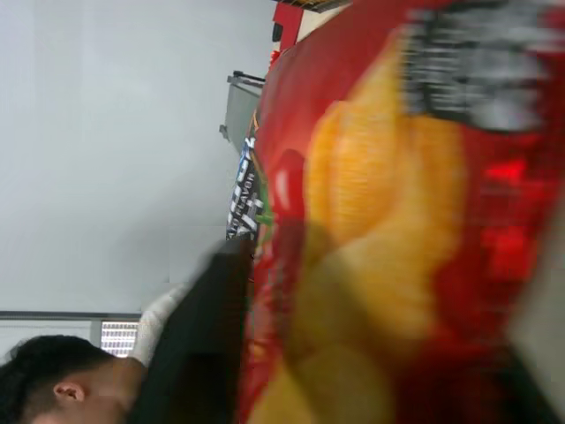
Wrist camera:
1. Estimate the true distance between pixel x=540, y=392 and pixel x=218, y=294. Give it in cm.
6.3 cm
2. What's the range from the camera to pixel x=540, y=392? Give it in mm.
64 mm
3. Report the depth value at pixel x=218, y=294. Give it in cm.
6.9 cm
